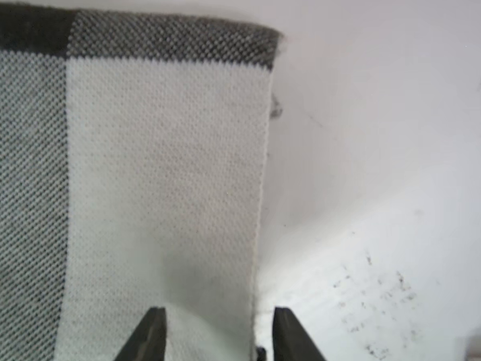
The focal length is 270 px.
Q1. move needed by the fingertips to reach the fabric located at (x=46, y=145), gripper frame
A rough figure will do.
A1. Left: 6cm; up: 5cm; forward: 3cm

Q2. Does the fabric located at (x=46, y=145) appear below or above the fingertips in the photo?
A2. Above

